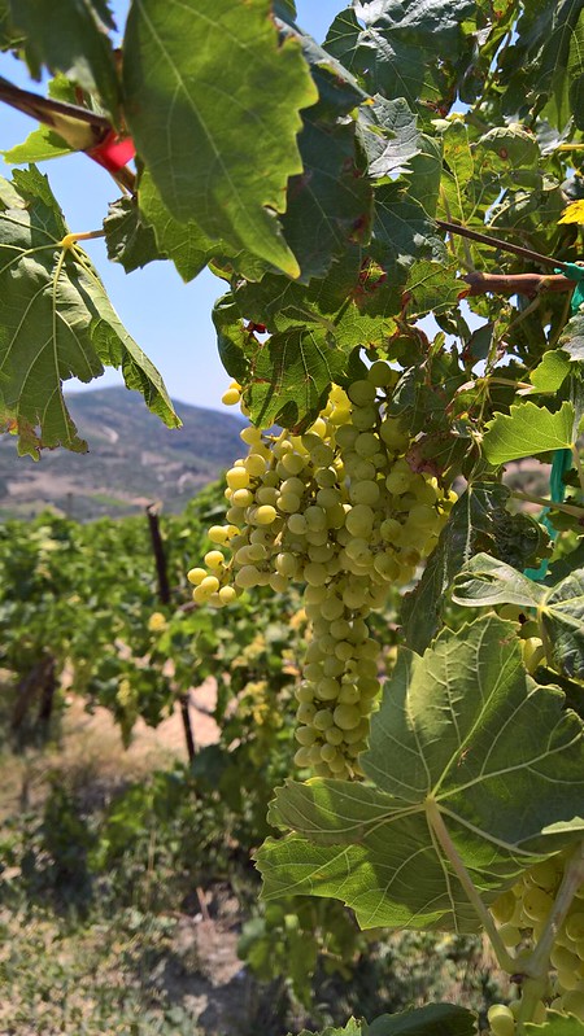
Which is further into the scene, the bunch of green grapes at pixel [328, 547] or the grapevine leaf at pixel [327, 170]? bunch of green grapes
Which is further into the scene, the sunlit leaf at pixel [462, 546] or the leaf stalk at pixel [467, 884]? sunlit leaf
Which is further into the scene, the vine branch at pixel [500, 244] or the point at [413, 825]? vine branch at pixel [500, 244]
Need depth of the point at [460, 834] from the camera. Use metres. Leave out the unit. 0.617
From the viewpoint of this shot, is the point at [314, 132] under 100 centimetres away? yes
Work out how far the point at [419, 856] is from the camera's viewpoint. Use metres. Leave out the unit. 0.631
